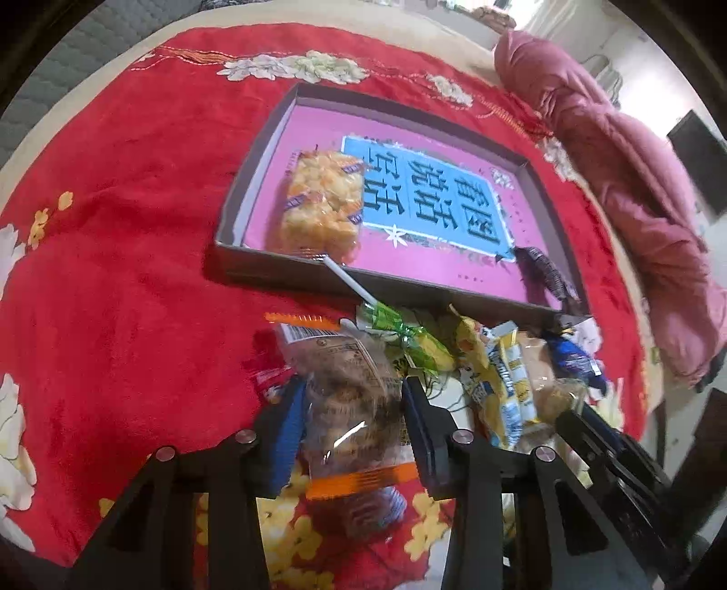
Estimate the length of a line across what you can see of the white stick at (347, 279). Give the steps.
Physical size ≈ 3.6 cm
Opposite edges: (322, 256), (376, 305)
Apparent size = sqrt((376 - 322)^2 + (305 - 256)^2) = 73 px
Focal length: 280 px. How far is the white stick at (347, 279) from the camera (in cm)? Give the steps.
Distance = focal length * physical size / apparent size = 280 * 3.6 / 73 = 13.8 cm
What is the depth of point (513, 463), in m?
0.07
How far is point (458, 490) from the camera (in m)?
0.06
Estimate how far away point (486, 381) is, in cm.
15.7
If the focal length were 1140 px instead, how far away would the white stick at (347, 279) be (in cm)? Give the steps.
Distance = focal length * physical size / apparent size = 1140 * 3.6 / 73 = 56.2 cm
